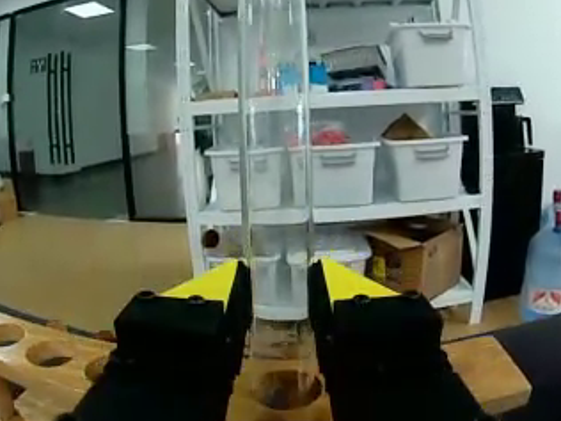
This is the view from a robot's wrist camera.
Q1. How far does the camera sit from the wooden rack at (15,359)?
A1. Around 0.4 feet.

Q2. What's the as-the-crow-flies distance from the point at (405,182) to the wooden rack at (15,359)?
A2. Around 4.4 feet.

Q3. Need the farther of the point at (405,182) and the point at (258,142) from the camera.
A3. The point at (405,182).

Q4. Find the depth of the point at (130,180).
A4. Around 11.0 feet.

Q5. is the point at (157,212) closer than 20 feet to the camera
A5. Yes.

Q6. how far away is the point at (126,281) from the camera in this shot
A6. Around 7.1 feet.

